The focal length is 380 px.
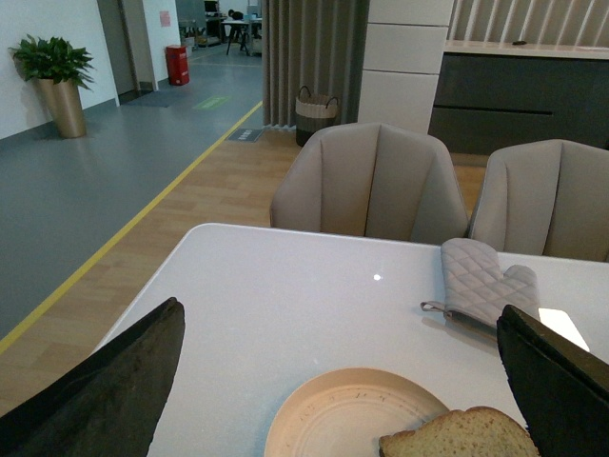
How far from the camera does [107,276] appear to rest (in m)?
1.766

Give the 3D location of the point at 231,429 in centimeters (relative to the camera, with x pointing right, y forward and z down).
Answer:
(-8.4, 43.7, 22.7)

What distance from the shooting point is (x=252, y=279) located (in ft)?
2.249

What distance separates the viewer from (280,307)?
0.623 metres

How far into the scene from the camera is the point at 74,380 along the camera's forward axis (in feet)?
0.225

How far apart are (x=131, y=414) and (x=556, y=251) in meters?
1.016

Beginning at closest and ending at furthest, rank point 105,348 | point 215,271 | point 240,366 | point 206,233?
point 105,348 → point 240,366 → point 215,271 → point 206,233

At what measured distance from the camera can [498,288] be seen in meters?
0.628

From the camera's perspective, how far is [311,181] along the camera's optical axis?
90.1cm

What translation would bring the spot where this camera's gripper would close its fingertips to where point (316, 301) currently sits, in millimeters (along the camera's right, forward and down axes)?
(12, 534, 91)

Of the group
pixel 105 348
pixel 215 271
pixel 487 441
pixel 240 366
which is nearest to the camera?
pixel 105 348

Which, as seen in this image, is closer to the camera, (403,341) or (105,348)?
(105,348)

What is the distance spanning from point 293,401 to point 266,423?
0.042 meters

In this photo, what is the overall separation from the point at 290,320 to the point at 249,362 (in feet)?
0.326

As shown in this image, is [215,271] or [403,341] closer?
[403,341]

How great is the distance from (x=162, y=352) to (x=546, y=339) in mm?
86

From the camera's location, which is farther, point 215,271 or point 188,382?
point 215,271

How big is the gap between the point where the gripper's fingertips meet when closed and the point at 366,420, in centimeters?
40.5

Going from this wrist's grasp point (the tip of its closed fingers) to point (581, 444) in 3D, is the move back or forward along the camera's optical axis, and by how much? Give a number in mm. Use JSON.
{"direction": "back", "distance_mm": 29}

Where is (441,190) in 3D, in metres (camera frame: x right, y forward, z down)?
(0.307, 0.849, -0.096)

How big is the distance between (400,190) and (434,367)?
469 millimetres

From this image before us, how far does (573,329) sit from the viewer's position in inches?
22.94

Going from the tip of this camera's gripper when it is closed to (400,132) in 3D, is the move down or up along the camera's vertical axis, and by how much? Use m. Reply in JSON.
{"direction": "up", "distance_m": 0.252}

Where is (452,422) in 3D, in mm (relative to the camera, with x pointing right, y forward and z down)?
(158, 401, 200)

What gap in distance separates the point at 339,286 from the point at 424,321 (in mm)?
156

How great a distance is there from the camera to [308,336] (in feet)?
1.861

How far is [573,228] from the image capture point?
849 mm
